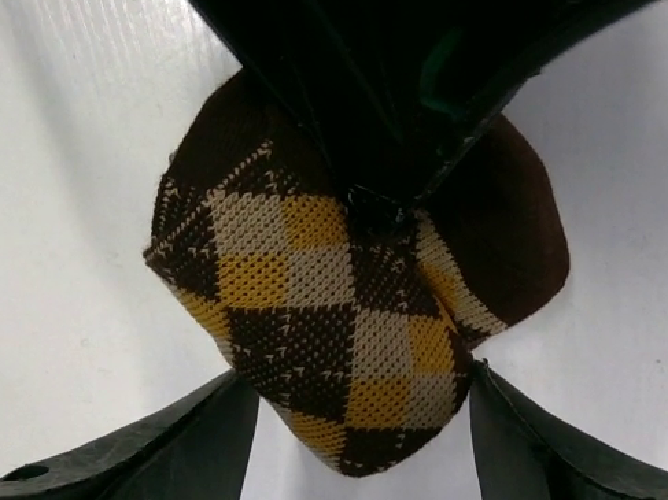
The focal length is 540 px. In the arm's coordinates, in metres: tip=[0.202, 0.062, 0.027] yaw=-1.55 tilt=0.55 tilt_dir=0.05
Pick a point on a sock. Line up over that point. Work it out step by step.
Sock: pixel (331, 315)
Going straight down, the gripper lands at: (362, 377)
Gap right in the picture: about -0.004 m
Gap up in the picture: about 0.027 m
Picture right, in the arm's axes = (cos(yaw), sin(yaw)) = (cos(-1.55), sin(-1.55)) = (0.021, -1.000)
Picture up, in the arm's axes = (-sin(yaw), cos(yaw)) = (1.000, 0.021)
Move = gap right * picture right + gap up * picture up = -0.004 * (0.021, -1.000) + 0.027 * (1.000, 0.021) = (0.027, 0.005) m
Target = tip + move = (0.202, 0.062) + (0.027, 0.005) = (0.229, 0.067) m
Distance to move = sqrt(0.027^2 + 0.005^2) = 0.027 m
Lined up already (within 0.02 m)? 0.027 >= 0.02, so no
